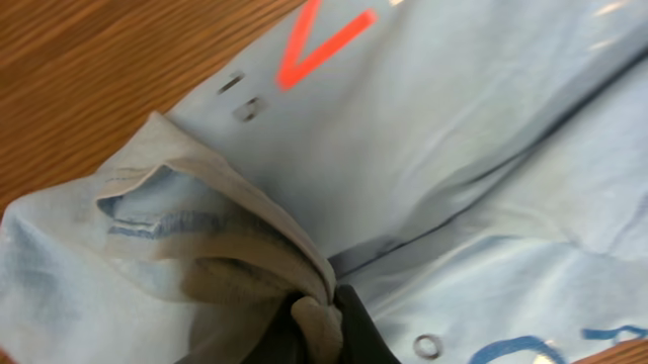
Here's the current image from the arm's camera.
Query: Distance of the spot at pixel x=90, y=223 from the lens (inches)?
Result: 7.0
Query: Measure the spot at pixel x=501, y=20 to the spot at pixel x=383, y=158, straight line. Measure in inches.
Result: 3.6
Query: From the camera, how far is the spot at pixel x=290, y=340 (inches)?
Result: 2.5
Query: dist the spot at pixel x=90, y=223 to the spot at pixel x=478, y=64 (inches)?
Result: 8.8
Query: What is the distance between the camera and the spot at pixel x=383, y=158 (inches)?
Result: 6.9
